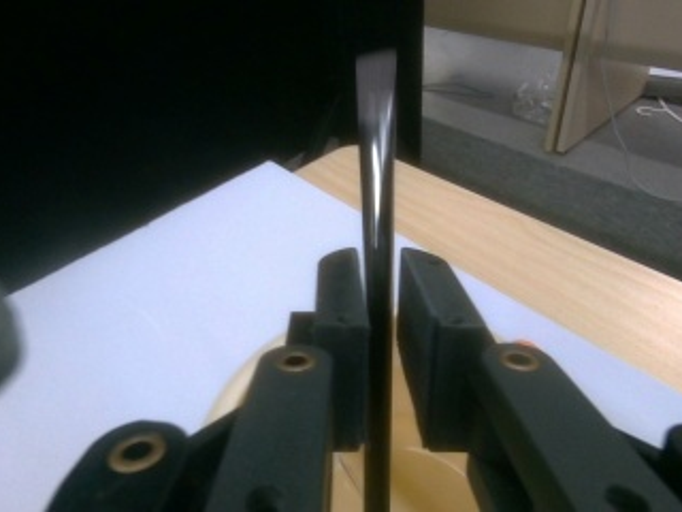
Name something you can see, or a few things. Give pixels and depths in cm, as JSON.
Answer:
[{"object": "stick", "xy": [376, 201], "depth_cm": 8.9}]

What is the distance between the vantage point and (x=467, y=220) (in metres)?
0.36

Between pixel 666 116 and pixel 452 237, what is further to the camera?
pixel 666 116

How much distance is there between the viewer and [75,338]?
11.31 inches

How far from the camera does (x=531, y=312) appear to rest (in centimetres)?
26.4

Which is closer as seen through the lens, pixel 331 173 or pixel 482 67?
pixel 331 173

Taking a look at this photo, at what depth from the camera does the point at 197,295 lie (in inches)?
12.00

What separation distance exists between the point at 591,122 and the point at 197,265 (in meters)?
1.78

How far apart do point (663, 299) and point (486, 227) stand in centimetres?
12.2

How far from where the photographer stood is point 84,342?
0.28 m

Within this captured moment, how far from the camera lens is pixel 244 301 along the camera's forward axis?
295mm

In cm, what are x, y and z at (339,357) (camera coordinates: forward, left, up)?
(7.7, 0.0, -1.7)

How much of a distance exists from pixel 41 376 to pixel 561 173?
165.3 centimetres

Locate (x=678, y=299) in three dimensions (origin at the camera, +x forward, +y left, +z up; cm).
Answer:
(28.5, -20.8, -2.7)

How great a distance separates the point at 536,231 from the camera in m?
0.35

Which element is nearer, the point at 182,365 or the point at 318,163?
the point at 182,365

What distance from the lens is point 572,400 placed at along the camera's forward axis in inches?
2.44

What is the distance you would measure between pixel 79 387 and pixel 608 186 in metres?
1.64
